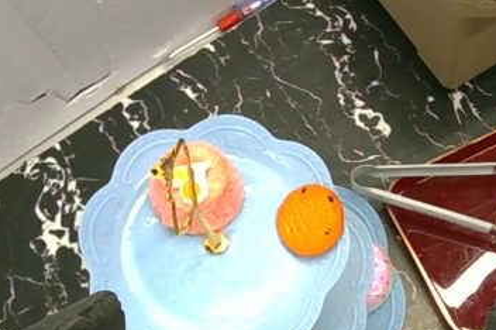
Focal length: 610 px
Vertically in the frame, which direction is the top tier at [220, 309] from the pink cake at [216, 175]: down or up?
down
From the camera's view, does the top tier sit to the right or to the left of the orange cookie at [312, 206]?
left
How do I get the orange cookie at [312, 206] to the location of the pink cake at [216, 175]? Answer in camera directions: left/right, up/down, forward/back. [centimeters]
left: 5.5, up: 1.7 and back: 1.2
Is the orange cookie narrow enough to fit between fingers with a 2 cm opening? True or false?
False
